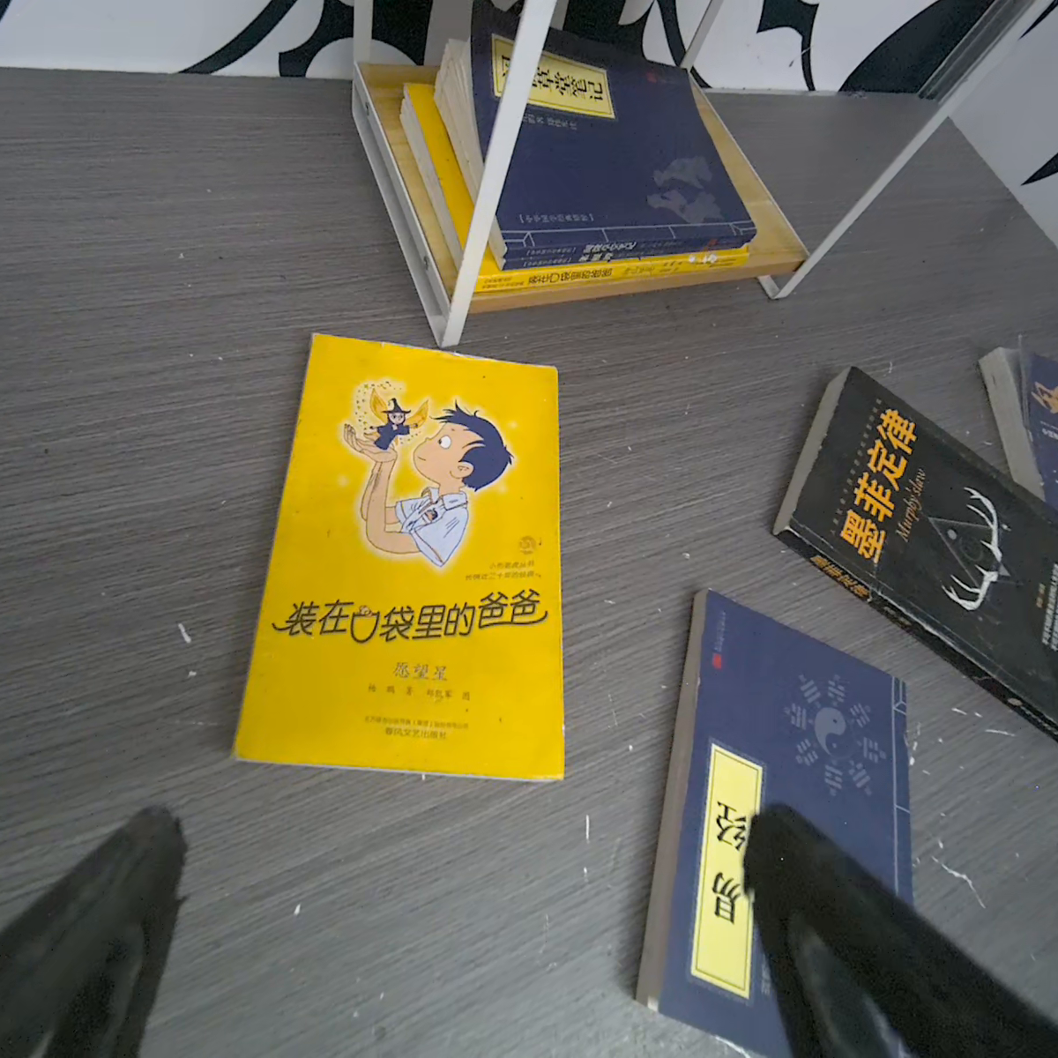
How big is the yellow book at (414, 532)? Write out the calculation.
True size ≈ 21.1 cm
Endpoints: (398, 771), (427, 349)
Apparent size = √((427 − 398)² + (771 − 349)²) = 423 px
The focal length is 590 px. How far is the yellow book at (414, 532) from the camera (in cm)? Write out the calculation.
Distance = focal length × true size / apparent size = 590 × 21.1 / 423 = 29.4 cm
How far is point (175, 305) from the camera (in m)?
0.341
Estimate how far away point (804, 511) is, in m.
0.368
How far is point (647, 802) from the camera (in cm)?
29.2
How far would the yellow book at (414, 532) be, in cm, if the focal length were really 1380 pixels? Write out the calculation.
Distance = focal length × true size / apparent size = 1380 × 21.1 / 423 = 68.8 cm
